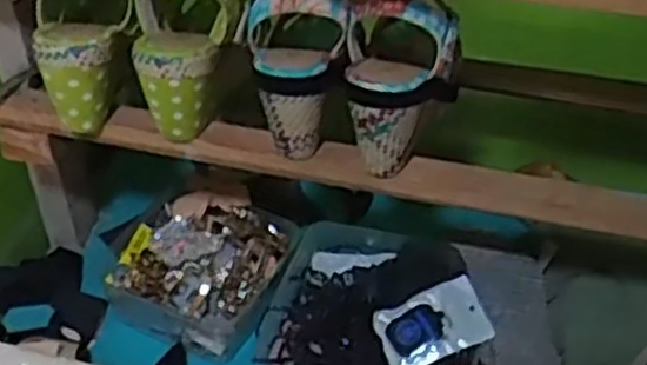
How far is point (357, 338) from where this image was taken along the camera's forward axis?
0.782 m

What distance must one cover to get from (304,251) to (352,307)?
0.109 metres

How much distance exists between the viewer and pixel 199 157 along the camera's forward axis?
0.710m

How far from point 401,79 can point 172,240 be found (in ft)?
1.148

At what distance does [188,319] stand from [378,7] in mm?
369

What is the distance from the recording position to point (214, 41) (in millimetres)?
665

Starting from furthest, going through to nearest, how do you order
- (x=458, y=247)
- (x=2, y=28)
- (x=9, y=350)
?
(x=458, y=247) > (x=2, y=28) > (x=9, y=350)

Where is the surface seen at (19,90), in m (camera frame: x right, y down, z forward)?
(-0.270, -0.082, 0.763)

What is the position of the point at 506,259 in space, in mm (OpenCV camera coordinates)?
(181, 76, 848)

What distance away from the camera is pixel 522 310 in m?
0.810

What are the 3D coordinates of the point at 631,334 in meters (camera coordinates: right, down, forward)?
(0.294, 0.146, 0.816)

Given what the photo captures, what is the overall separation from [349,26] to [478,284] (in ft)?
0.992

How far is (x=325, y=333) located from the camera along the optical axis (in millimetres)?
795

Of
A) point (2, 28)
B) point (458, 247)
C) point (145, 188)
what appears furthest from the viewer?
point (145, 188)

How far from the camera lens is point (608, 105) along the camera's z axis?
775 millimetres

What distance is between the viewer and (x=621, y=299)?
832 millimetres

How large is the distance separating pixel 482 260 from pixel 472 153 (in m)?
0.218

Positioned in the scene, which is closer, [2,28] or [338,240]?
[2,28]

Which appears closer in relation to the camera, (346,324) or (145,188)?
(346,324)

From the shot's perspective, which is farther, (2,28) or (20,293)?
(20,293)

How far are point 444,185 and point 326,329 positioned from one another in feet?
0.670

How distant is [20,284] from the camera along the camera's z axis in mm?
890

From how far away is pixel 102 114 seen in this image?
0.715 meters
